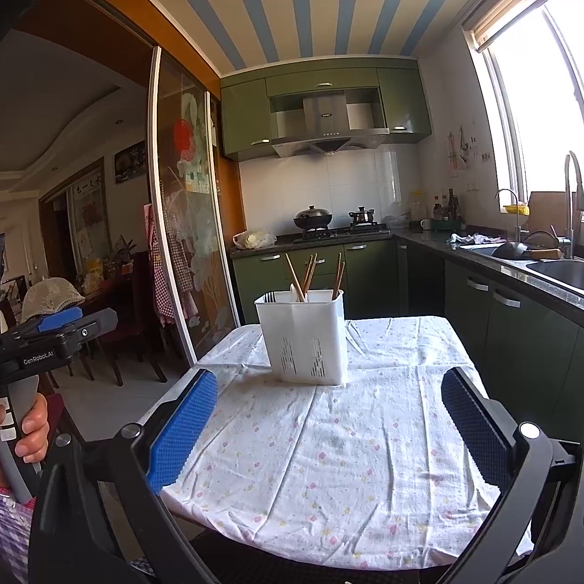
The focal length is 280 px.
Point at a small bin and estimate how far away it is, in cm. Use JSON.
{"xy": [304, 335], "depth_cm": 44.8}
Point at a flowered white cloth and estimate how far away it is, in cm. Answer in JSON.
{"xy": [362, 473], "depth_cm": 28.2}
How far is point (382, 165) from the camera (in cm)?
240.5
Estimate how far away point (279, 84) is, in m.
1.797
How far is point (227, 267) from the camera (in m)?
2.011
